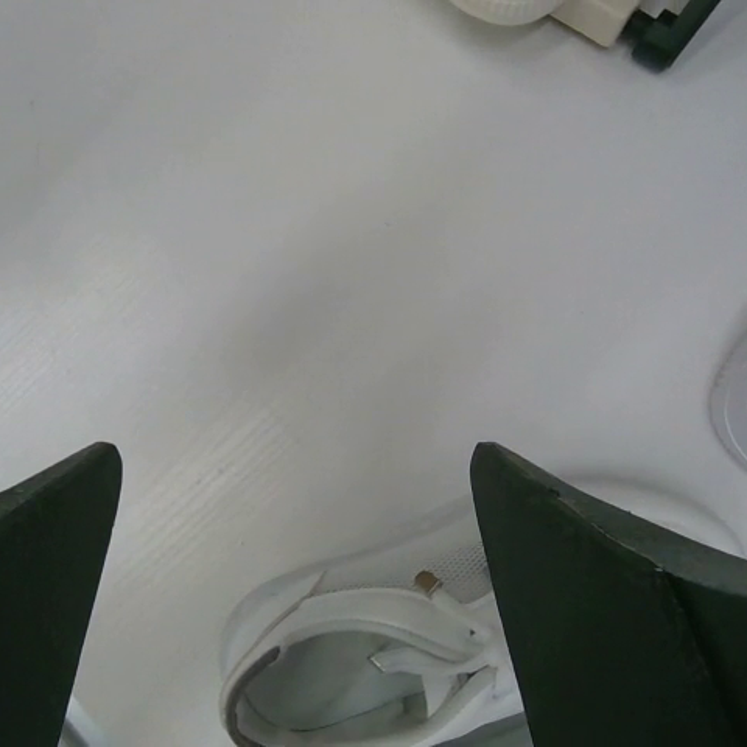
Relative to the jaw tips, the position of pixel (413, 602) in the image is lower.
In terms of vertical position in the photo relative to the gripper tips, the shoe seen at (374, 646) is further down.
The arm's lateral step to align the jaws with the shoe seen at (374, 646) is 0.031 meters to the right.
